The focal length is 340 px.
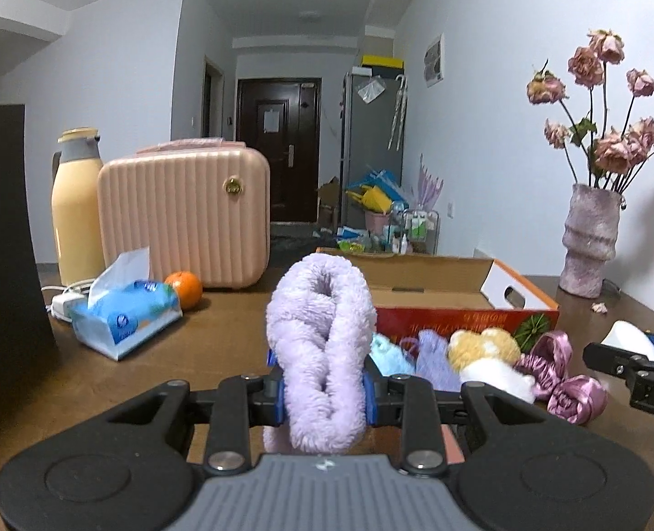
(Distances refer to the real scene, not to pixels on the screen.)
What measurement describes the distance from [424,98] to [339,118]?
7.939 feet

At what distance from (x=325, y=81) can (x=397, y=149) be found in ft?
7.002

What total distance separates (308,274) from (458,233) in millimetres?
1855

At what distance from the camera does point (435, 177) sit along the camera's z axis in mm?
2201

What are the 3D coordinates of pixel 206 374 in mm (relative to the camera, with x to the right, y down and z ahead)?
(-134, 120, 346)

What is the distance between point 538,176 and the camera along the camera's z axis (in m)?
1.073

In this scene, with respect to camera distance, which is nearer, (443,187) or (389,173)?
(443,187)

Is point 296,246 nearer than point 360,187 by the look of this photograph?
Yes

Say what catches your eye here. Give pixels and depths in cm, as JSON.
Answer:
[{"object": "fluffy lilac twisted headband", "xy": [320, 334], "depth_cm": 13.6}, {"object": "pale blue plush", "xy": [390, 354], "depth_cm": 33.0}, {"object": "yellow-and-white plush", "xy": [488, 352], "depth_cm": 30.9}, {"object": "shiny pink satin scrunchie", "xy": [565, 379], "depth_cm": 28.8}, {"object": "tissue pack", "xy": [124, 313], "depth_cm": 35.7}, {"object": "yellow flask", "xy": [76, 211], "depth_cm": 50.8}]

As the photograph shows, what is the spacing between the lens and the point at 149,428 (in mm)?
66

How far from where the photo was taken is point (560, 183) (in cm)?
94.4

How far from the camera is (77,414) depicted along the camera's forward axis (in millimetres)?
249

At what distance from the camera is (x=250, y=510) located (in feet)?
0.144

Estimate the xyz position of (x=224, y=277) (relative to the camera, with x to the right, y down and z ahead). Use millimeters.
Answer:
(-172, 19, 554)

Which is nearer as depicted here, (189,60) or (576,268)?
(576,268)

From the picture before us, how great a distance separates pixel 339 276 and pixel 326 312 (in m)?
0.023

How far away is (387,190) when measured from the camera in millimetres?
2631

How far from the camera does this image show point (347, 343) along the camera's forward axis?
0.418 ft
